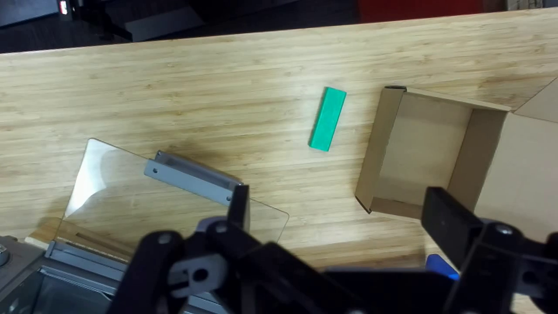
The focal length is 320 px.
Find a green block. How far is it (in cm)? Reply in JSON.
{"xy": [334, 95], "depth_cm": 46.0}
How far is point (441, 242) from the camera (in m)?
0.143
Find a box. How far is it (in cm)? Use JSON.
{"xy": [452, 143], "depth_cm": 50.3}
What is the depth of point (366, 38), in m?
0.460
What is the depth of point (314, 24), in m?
1.187
